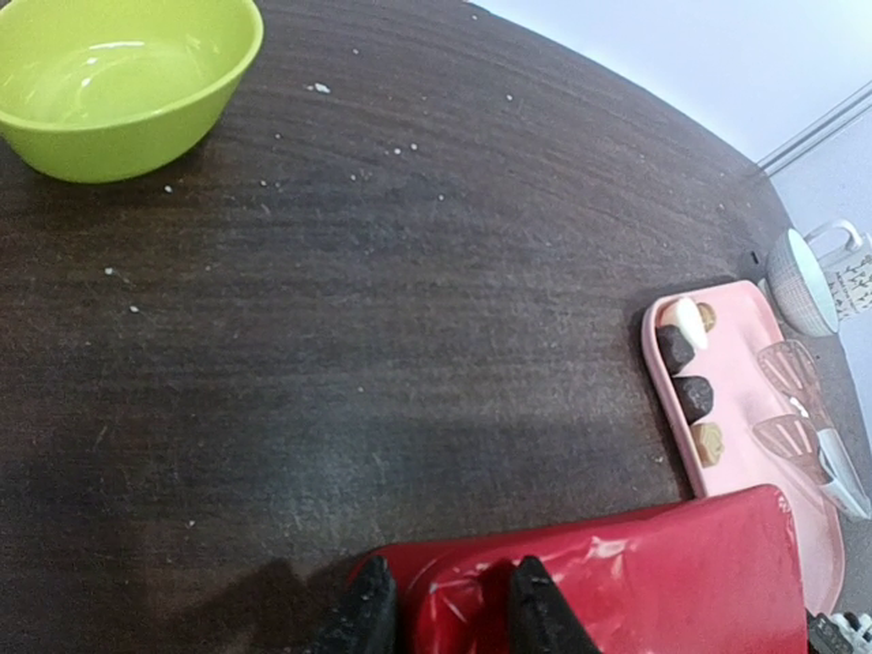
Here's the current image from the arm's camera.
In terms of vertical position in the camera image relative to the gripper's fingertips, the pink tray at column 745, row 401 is further up.
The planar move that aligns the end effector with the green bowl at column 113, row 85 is 15.0 centimeters left and 13.0 centimeters up.
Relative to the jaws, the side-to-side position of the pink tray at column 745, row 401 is 21.7 centimeters right.
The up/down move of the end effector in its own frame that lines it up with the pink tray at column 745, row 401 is 7.3 centimeters down.
